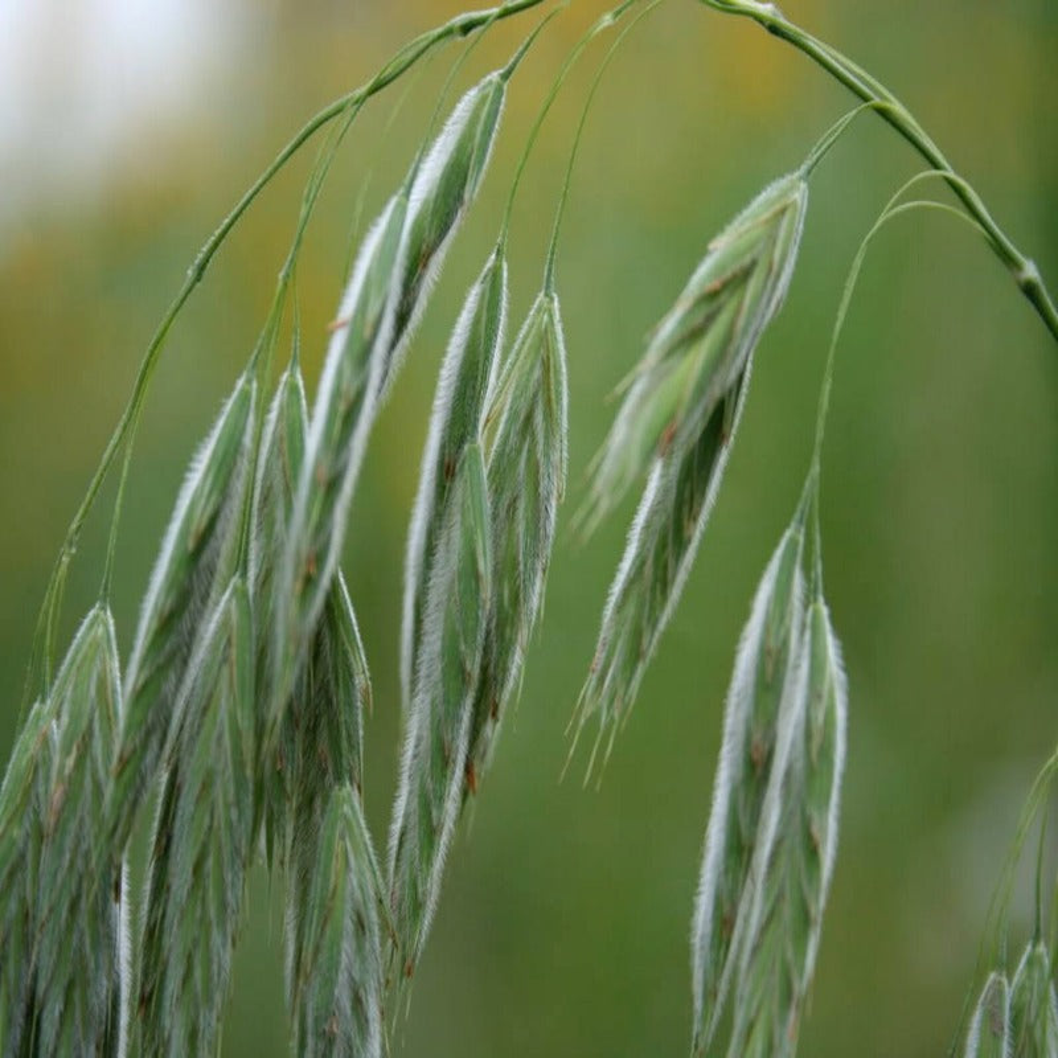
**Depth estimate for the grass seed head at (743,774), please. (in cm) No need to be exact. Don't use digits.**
Eleven centimetres

